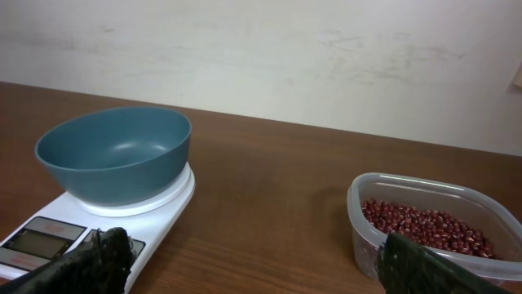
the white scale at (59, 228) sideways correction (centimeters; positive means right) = -22.1
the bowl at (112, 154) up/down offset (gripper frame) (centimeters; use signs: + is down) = 9.9
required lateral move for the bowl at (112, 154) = left
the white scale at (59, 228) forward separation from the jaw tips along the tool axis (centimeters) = 15.2
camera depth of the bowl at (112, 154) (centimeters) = 38.3
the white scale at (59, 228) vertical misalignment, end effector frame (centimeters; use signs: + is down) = 13.1
